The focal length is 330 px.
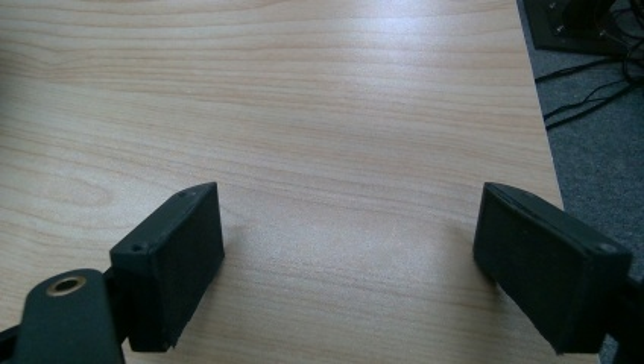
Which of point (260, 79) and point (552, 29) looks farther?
point (552, 29)

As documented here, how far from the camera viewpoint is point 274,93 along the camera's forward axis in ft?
0.450

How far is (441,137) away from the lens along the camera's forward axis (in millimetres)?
126

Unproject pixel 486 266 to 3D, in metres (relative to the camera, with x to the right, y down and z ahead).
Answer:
(0.047, 0.024, 0.094)

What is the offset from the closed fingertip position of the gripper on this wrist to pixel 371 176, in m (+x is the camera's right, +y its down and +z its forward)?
(0.009, -0.008, 0.005)

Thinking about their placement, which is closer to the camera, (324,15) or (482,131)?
(482,131)

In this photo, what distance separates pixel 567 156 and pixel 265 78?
1087 millimetres

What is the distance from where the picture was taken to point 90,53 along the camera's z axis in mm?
150

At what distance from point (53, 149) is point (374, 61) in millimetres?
133

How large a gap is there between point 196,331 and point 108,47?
0.136 m

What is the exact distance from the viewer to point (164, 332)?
0.063 metres

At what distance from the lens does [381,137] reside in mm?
126

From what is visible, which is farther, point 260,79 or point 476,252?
point 260,79

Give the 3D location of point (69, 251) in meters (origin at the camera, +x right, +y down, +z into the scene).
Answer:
(-0.080, 0.022, 0.104)

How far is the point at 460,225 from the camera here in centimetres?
10.8

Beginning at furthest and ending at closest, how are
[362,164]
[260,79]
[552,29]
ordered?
[552,29]
[260,79]
[362,164]

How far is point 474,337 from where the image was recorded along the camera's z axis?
0.092 metres

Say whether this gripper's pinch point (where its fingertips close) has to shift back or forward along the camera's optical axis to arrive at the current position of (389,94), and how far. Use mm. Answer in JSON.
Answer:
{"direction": "forward", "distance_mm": 24}

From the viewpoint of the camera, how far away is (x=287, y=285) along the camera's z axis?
9.9cm

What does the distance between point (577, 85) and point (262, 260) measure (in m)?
1.351

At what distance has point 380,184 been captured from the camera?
116 millimetres

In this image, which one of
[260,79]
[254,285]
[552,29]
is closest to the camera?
[254,285]

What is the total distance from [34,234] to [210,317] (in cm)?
6.7

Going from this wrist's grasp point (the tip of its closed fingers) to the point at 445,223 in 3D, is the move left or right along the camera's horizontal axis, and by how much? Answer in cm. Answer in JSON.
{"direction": "right", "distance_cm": 3.2}

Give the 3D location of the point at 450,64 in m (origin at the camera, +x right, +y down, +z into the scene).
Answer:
(0.057, -0.052, 0.145)

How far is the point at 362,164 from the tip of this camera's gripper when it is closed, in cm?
1.6

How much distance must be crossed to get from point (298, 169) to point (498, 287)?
2.92 inches
